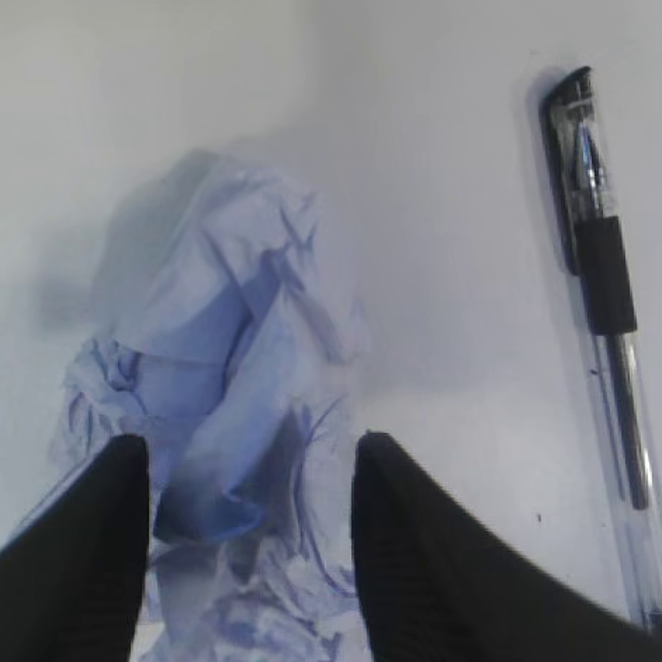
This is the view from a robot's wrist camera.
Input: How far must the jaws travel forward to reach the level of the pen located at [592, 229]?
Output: ~7.4 centimeters
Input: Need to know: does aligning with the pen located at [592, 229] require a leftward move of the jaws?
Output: No
